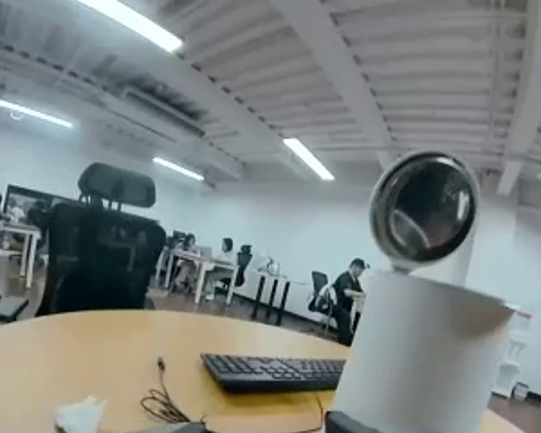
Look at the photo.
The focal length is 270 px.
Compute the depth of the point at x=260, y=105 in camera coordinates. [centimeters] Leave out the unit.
357.3

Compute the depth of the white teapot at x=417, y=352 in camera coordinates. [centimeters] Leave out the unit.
15.4

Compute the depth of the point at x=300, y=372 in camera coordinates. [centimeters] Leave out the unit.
40.4

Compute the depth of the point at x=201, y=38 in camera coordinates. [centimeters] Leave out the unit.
253.3

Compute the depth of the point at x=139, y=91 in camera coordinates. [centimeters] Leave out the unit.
331.9

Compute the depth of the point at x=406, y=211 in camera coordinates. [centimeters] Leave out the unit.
26.2

